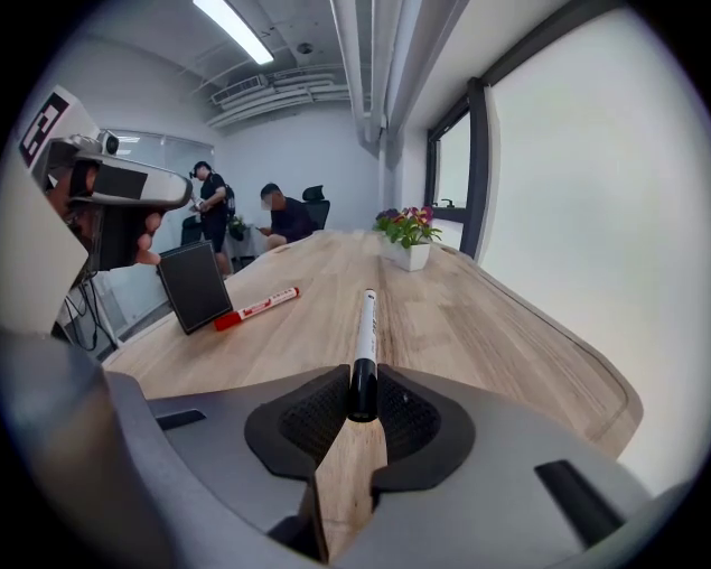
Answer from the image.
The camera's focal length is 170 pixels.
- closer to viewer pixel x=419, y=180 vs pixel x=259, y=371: pixel x=259, y=371
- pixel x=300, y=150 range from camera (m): 2.3
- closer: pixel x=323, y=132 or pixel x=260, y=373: pixel x=260, y=373
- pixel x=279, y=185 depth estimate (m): 2.6
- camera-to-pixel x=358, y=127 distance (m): 1.7
